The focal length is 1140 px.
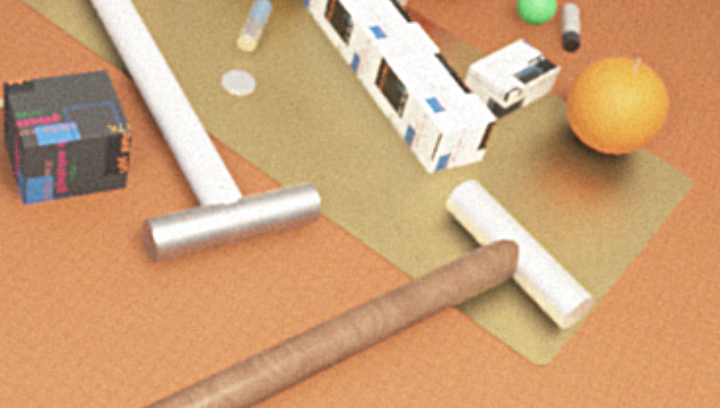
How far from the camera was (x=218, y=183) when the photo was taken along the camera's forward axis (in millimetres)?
706

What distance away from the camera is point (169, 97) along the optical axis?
750 mm

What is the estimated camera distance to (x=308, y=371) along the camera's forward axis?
0.635m

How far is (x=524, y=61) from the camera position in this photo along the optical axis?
2.824 feet

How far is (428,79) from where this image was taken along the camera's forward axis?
2.619ft

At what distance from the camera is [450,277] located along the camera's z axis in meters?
0.694
